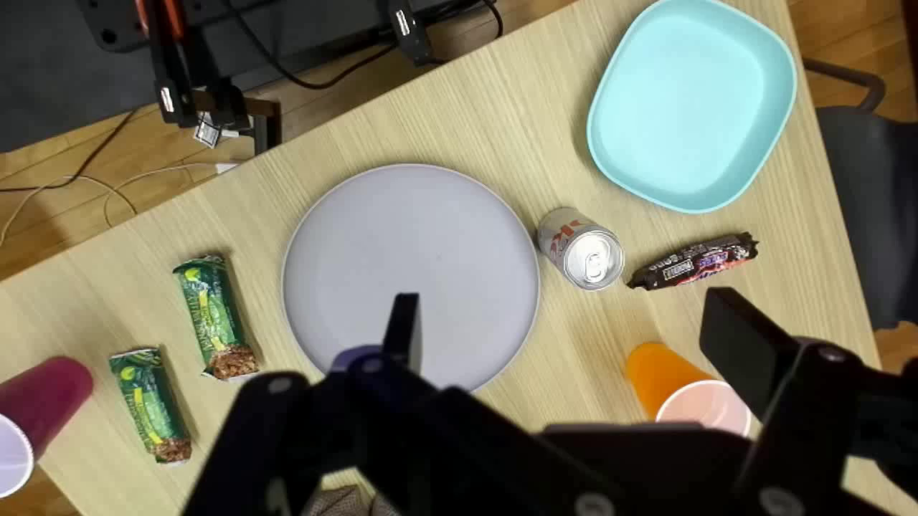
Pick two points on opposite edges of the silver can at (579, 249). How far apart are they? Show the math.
Physical size ≈ 5.4 cm
Endpoints: (562, 275), (597, 223)
Apparent size = √((597 − 562)² + (275 − 223)²) = 63 px
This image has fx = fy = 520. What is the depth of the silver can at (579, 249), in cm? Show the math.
Distance from the camera = focal length × physical size ÷ apparent size = 520 × 5.4 ÷ 63 = 44.6 cm
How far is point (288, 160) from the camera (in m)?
0.510
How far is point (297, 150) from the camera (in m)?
0.508
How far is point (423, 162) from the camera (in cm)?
52.1
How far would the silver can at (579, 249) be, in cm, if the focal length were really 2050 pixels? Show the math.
Distance from the camera = focal length × physical size ÷ apparent size = 2050 × 5.4 ÷ 63 = 175.7 cm
